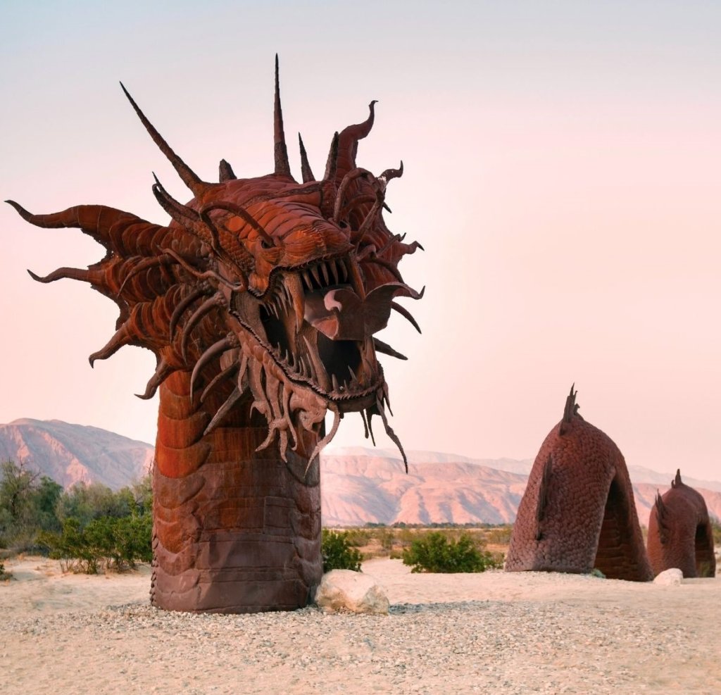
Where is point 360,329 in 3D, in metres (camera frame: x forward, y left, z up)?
(5.61, 0.00, 0.11)

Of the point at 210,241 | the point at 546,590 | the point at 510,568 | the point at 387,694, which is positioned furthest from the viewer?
the point at 510,568

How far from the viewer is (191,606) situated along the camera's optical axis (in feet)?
23.4

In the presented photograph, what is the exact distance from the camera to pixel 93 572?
635 inches

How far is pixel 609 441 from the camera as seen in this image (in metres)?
12.7

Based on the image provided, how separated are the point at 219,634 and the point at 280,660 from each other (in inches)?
29.6

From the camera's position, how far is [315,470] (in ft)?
25.2

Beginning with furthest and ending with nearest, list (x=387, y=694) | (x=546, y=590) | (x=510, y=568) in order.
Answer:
(x=510, y=568)
(x=546, y=590)
(x=387, y=694)

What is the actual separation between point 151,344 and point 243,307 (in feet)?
3.49

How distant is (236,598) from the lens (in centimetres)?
708

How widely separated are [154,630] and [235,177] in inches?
140

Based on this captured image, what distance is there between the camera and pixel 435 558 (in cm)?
1612

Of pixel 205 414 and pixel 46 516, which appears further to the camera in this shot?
pixel 46 516

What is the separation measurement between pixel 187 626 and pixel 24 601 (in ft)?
16.0

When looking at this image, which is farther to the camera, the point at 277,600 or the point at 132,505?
the point at 132,505

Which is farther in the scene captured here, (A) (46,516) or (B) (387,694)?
(A) (46,516)

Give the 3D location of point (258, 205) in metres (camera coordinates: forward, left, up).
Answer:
(6.50, 0.70, 0.98)

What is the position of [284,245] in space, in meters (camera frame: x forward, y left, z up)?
(5.92, 0.48, 0.64)

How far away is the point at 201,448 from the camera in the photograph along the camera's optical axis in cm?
723

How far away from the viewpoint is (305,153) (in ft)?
24.5

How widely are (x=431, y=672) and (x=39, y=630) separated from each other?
3364 millimetres

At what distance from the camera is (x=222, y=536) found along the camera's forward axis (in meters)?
7.13

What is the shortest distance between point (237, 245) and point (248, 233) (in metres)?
0.11
